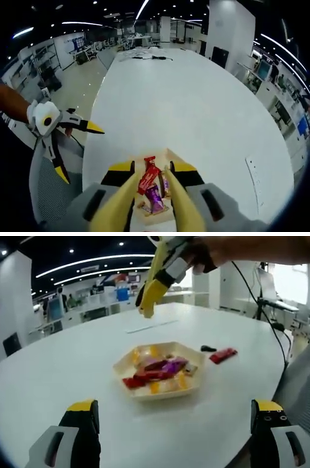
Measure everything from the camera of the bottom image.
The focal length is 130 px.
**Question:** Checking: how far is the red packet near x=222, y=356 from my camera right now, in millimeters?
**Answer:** roughly 317 millimeters

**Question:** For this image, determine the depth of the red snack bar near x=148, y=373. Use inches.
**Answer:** roughly 10 inches

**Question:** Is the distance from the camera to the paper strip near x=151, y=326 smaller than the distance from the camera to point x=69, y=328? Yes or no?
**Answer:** yes

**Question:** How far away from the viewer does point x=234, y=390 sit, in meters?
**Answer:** roughly 0.22 meters

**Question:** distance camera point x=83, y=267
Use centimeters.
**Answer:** roughly 436 centimeters

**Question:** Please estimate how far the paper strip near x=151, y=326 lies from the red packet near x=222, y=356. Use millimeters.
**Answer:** roughly 407 millimeters

